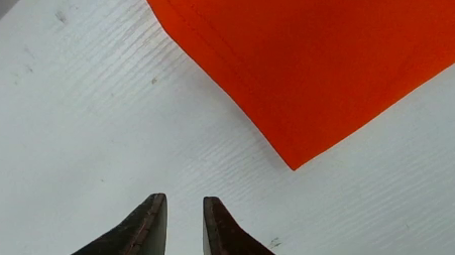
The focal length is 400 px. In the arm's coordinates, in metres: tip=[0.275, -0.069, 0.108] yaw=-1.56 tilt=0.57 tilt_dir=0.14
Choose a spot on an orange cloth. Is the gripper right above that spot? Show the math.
Orange cloth: at (318, 13)
Spot straight below the gripper: (203, 137)
Error right in the image ≈ 0.060 m
Error up in the image ≈ 0.070 m
Image right, in the arm's axes = (cos(yaw), sin(yaw)) = (cos(-1.56), sin(-1.56)) = (0.011, -1.000)
Image up, in the arm's axes = (-sin(yaw), cos(yaw)) = (1.000, 0.011)
Move = error right · image right + error up · image up = 0.060 · (0.011, -1.000) + 0.070 · (1.000, 0.011) = (0.071, -0.059) m
New position = tip + move = (0.275, -0.069) + (0.071, -0.059) = (0.346, -0.128) m
Length of the move = √(0.071² + (-0.059)²) = 0.092 m
Lined up (within 0.02 m)? 0.092 ≥ 0.02, so no
